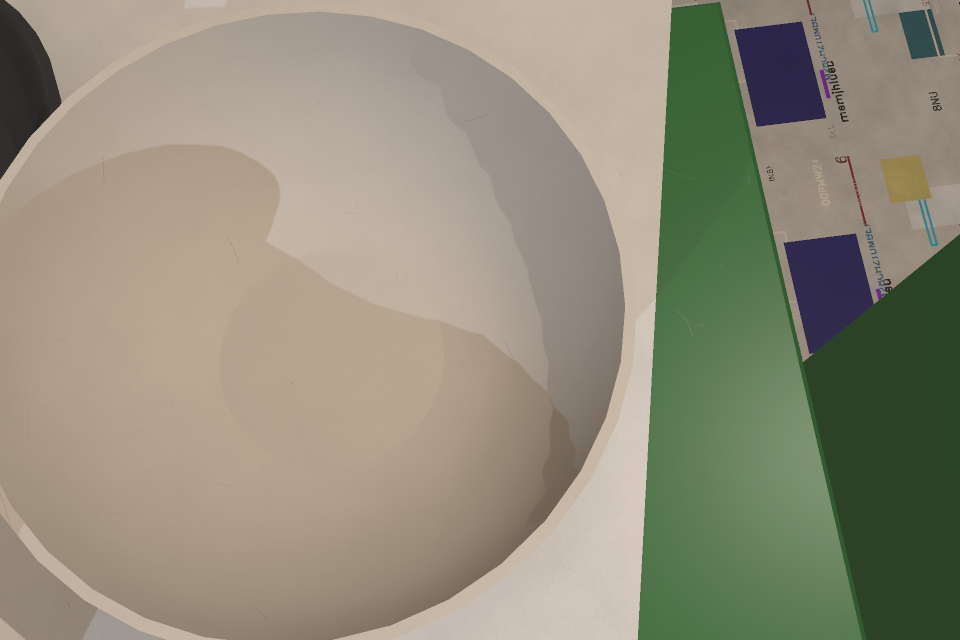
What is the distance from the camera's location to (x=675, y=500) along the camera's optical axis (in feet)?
0.987

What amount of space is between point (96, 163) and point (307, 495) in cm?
11.4

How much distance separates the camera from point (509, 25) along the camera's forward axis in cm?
34.8

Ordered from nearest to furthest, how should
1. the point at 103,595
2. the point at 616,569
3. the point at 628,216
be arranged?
1. the point at 103,595
2. the point at 616,569
3. the point at 628,216

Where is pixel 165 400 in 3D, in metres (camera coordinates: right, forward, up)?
(-0.095, 0.301, -0.024)

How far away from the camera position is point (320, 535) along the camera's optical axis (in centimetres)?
28.6

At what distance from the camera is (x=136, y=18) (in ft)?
1.150

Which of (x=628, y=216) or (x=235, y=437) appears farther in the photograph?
(x=628, y=216)

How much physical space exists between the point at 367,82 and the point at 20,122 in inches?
4.88

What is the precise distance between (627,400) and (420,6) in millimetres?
156

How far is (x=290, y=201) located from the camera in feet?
1.046

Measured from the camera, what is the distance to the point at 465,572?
248 millimetres

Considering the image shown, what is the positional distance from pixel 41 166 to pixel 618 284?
15.8 cm

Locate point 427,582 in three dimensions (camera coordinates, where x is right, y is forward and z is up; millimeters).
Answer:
(-13, 255, -67)

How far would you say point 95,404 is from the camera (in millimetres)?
286

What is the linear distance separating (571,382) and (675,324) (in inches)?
2.25

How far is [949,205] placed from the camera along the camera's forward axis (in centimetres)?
122.8

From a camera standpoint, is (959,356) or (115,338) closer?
(115,338)

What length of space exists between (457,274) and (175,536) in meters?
0.114

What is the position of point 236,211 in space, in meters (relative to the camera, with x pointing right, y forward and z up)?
(-0.077, 0.315, 0.034)

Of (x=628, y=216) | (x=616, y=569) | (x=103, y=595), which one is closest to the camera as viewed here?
(x=103, y=595)

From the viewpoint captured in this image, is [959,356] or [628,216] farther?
[959,356]

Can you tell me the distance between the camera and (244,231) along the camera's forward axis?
31.8 centimetres
